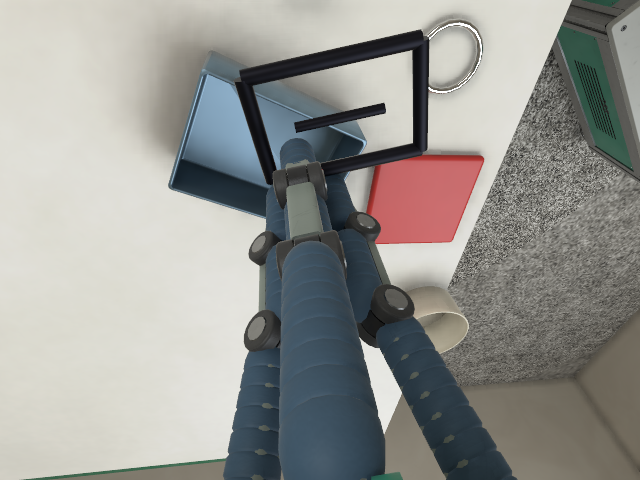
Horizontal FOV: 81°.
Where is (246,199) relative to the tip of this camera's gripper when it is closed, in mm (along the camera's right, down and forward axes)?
(-58, -13, 156)

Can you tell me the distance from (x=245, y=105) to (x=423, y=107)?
0.076 metres

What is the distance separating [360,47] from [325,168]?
53mm

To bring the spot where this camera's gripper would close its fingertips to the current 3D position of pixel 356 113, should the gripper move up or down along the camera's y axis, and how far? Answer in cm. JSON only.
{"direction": "up", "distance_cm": 3.1}

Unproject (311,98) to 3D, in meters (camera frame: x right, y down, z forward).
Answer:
(-0.007, -0.116, 0.305)

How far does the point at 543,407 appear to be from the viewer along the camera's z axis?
89.43 inches

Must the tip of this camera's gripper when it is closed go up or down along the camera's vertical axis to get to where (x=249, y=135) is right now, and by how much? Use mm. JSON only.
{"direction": "up", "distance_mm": 68}

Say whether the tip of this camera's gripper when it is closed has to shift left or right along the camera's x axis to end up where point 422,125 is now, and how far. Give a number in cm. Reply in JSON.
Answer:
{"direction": "right", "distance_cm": 5.3}

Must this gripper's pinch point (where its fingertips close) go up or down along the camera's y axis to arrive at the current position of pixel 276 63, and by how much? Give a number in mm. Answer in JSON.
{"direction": "up", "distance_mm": 45}

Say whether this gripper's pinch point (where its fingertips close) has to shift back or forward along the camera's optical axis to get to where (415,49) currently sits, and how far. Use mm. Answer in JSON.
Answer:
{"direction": "back", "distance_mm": 28}

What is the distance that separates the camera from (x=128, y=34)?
26.8 centimetres

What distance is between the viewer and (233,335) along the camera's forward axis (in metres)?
0.506

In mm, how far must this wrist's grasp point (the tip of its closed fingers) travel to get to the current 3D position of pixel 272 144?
174

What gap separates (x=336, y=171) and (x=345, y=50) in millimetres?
52

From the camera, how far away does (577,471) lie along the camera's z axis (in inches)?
78.91

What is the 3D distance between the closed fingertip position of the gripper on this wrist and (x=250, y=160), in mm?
182

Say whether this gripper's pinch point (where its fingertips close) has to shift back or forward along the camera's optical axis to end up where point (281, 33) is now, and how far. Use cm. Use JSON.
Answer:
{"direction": "forward", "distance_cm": 10.5}

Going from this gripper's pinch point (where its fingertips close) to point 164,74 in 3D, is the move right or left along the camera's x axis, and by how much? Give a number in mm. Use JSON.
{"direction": "left", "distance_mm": 113}

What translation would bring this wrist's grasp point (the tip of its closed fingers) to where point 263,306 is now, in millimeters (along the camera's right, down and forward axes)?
(-14, 47, -38)

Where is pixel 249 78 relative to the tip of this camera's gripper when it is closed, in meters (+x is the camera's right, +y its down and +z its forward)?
(-0.020, -0.040, -0.030)
